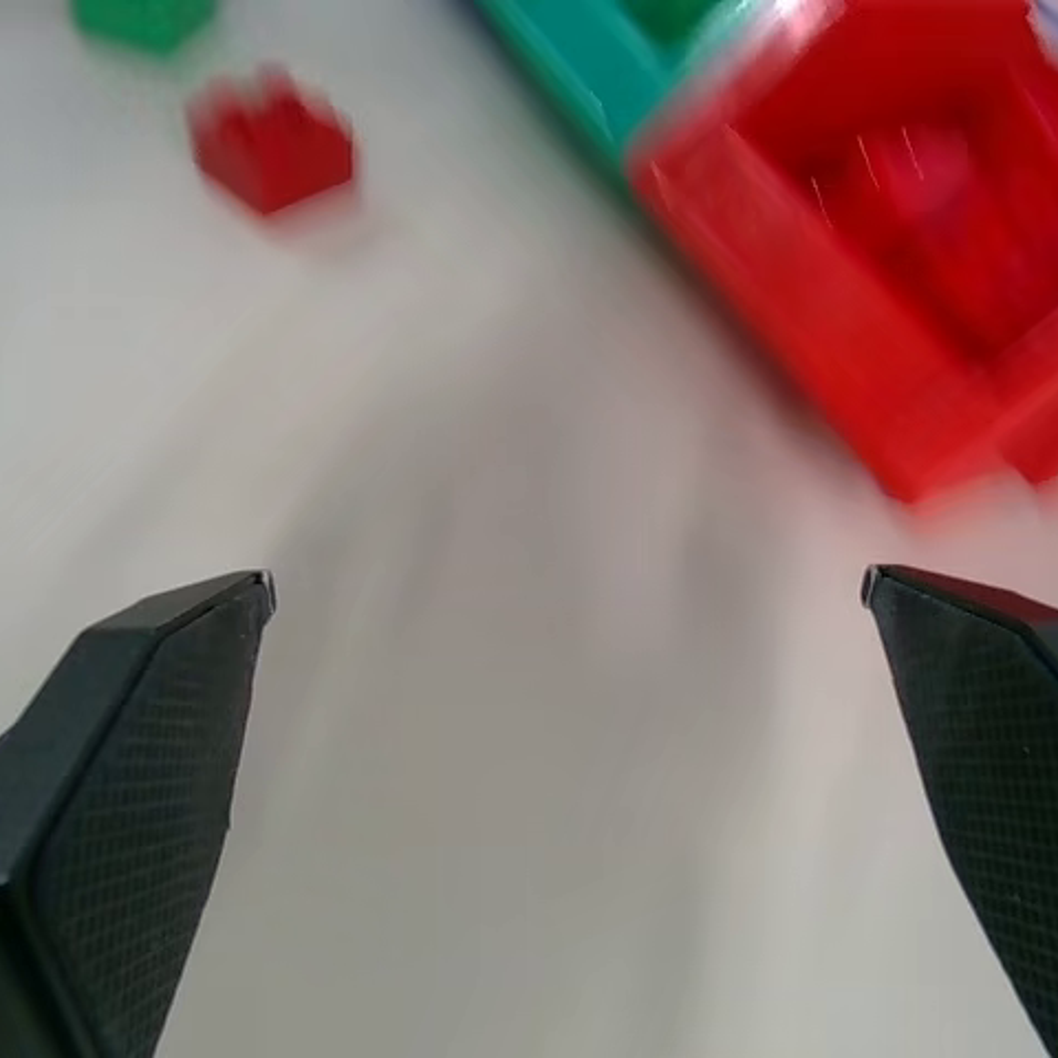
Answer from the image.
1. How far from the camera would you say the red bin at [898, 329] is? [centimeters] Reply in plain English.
The red bin at [898, 329] has a depth from the camera of 19.1 centimeters.
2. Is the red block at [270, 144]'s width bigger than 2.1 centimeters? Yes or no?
Yes
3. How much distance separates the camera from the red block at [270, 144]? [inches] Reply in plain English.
The depth of the red block at [270, 144] is 8.7 inches.
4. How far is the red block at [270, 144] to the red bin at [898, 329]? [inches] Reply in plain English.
Taking depth into account, the red block at [270, 144] and the red bin at [898, 329] are 6.3 inches apart.
